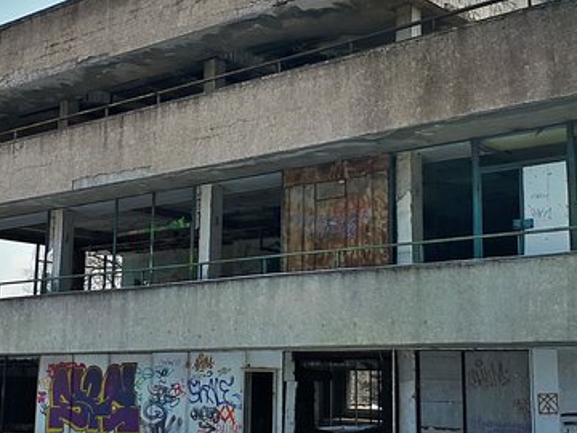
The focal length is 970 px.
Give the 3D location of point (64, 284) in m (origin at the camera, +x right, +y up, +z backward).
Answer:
(-6.38, -1.93, -27.74)

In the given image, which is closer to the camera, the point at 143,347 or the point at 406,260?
the point at 406,260

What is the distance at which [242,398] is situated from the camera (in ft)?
72.9

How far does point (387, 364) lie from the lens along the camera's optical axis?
20.9 m

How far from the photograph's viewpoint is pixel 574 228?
17.6 metres

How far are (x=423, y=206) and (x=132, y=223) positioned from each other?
11.8 meters

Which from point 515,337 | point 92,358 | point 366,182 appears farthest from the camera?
point 92,358

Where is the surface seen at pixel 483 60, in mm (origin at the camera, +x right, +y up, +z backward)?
(3635, 2919, -17942)

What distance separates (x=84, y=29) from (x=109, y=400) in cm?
994

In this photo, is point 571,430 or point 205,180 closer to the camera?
point 571,430

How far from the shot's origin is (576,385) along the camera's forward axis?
58.4ft

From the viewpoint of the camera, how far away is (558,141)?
63.2ft

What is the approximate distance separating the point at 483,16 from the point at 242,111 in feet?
20.7

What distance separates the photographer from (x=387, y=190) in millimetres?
20796

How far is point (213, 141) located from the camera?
2254 cm

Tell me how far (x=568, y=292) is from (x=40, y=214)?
60.4ft

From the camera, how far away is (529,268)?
1706cm

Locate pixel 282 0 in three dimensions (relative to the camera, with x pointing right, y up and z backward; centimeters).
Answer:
(-13, 485, -2159)

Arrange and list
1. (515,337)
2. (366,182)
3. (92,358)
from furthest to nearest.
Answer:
(92,358), (366,182), (515,337)

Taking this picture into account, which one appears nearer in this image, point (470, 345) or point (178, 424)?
point (470, 345)

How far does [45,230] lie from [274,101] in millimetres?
14264

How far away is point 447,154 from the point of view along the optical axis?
20853mm

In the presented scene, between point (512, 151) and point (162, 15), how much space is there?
9.65 m
